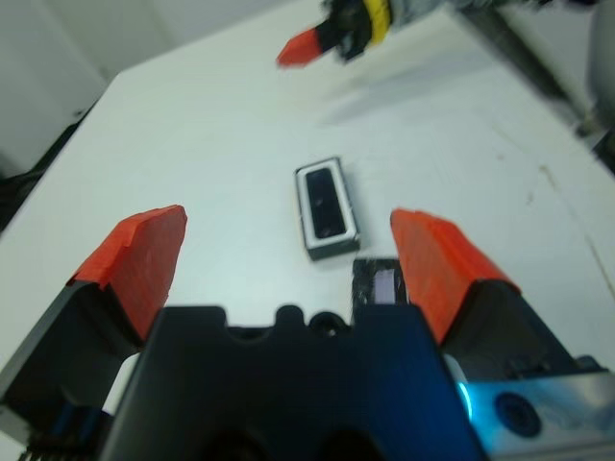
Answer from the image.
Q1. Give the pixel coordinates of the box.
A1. (326, 207)

